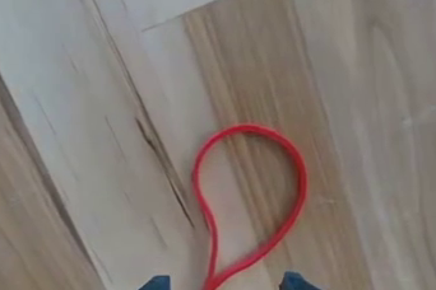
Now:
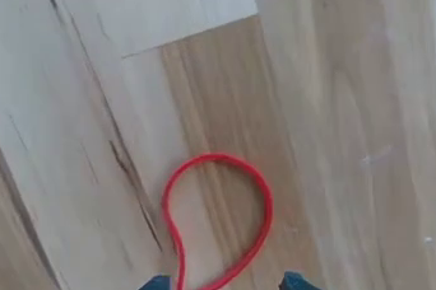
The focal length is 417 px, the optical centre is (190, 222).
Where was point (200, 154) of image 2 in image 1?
[229, 127]
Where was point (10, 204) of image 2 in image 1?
[42, 186]
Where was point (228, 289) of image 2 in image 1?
[262, 264]
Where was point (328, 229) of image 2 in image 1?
[366, 199]
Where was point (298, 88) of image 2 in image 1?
[331, 49]
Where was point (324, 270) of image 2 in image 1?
[363, 241]
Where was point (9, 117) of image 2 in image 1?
[35, 99]
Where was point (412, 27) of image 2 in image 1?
out of view
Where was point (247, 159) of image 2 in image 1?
[278, 129]
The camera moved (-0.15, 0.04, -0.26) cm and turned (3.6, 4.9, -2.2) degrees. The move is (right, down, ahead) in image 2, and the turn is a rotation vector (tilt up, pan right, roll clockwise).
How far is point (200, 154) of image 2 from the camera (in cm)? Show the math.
In image 1: (229, 127)
Lens distortion: small
Corrected for the turn = (229, 127) rotated by (-3.6, -4.9, 2.2) degrees = (196, 155)
Shift in x = 196 - 200 = -4 px, too small to triangulate
Depth by eye ≈ 13.1 cm
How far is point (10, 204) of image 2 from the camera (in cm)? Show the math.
In image 1: (42, 186)
Lens distortion: small
Corrected for the turn = (42, 186) rotated by (-3.6, -4.9, 2.2) degrees = (2, 205)
Shift in x = 2 - 10 = -8 px, too small to triangulate
Depth by eye ≈ 13.3 cm
